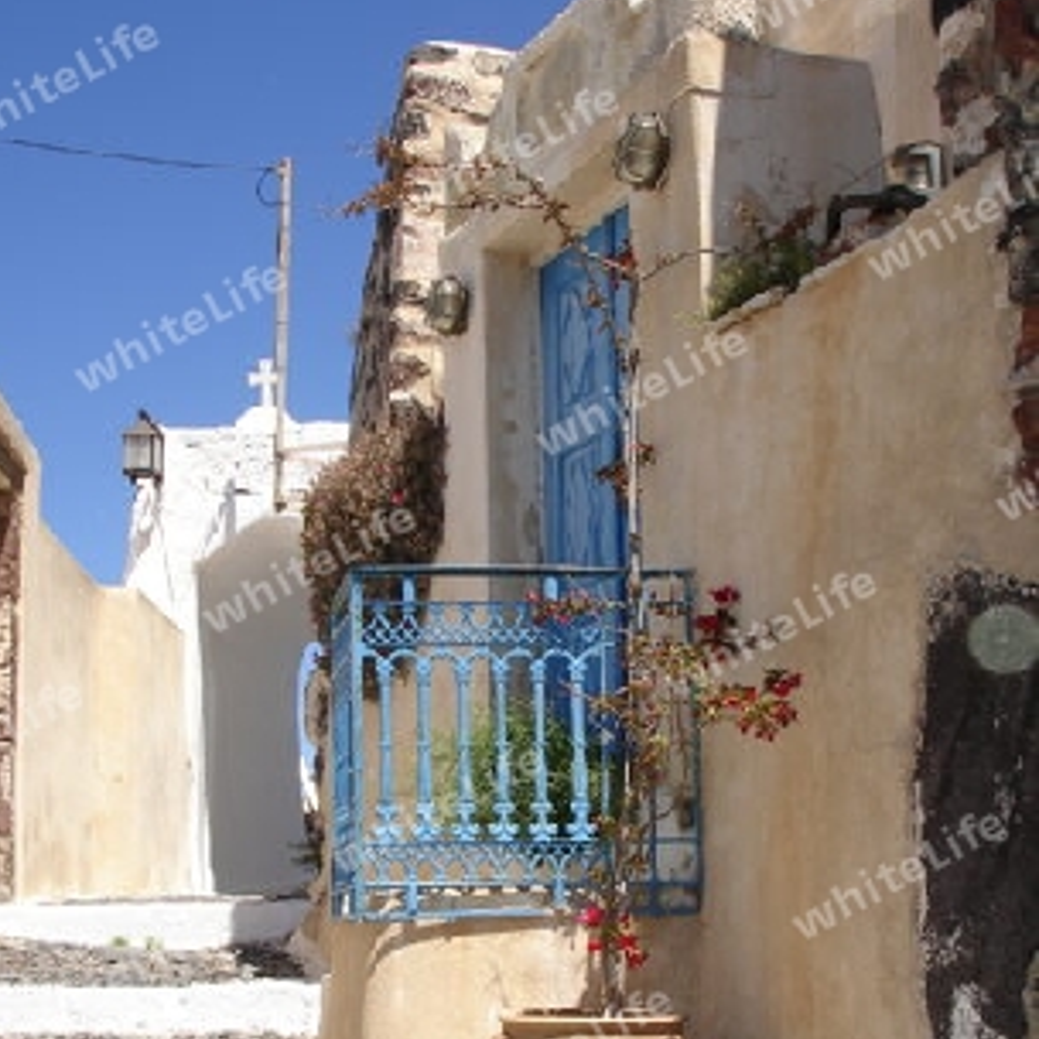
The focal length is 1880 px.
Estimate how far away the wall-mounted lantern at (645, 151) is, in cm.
650.0
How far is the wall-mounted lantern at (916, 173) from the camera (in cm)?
604.7
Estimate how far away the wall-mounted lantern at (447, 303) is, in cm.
834.4
